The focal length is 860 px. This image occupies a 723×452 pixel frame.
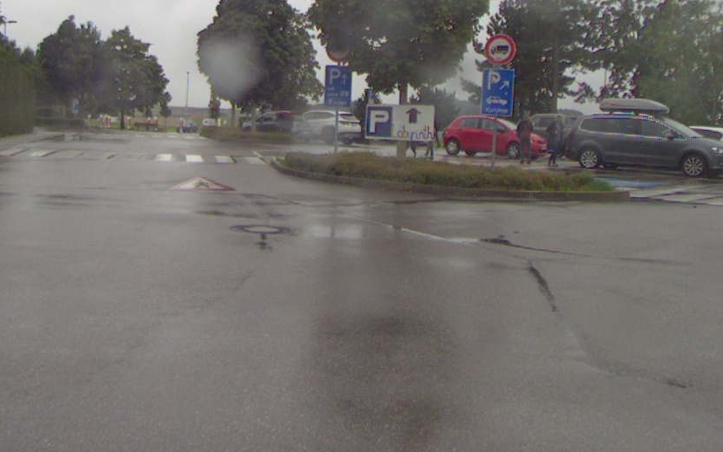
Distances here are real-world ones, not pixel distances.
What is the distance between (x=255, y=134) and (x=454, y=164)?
20.4 metres

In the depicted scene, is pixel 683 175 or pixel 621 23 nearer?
pixel 683 175

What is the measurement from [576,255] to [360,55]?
992 cm

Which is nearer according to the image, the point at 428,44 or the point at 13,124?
the point at 428,44

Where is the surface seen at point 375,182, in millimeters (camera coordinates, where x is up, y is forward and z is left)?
(819, 16933, -226)

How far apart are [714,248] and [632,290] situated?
3149 mm

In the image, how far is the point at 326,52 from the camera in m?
19.1

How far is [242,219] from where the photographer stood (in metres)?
10.9

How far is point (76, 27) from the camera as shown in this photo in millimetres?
58600

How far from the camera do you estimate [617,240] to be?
11.0 metres

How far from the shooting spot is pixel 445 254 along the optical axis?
9.21 m

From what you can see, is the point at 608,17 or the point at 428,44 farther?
the point at 608,17

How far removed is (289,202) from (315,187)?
8.02 ft

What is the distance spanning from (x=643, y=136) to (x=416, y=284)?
470 inches

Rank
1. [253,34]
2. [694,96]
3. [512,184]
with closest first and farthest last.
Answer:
[512,184] < [253,34] < [694,96]

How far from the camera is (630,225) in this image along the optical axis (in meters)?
12.2

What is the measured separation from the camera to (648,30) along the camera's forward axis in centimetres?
6045

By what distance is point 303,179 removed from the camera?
16.6 meters

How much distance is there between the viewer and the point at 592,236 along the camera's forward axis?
1135 centimetres

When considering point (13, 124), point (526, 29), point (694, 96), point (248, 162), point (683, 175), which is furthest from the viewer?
point (526, 29)

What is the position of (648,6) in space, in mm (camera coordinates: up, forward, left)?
(16159, 68864, -21379)

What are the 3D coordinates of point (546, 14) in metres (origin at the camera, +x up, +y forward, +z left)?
(14.83, 64.44, -13.15)

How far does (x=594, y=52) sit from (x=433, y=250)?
193ft
